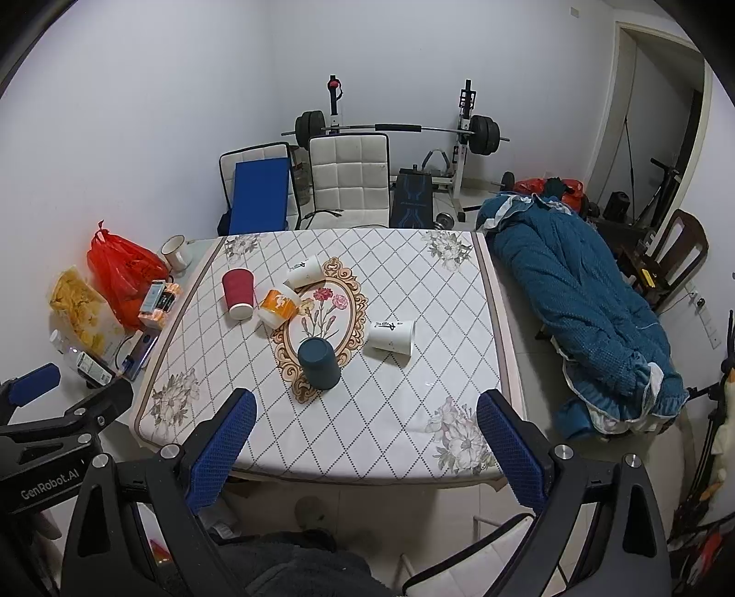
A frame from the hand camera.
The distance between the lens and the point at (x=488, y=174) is 226.6 centimeters.
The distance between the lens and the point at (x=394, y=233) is 84.2 centimeters.
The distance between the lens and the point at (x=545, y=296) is 116.8 centimeters.
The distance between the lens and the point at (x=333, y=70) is 158.1 centimeters.
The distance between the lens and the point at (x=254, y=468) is 46.2 centimeters.
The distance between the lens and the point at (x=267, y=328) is 65.2 centimeters.
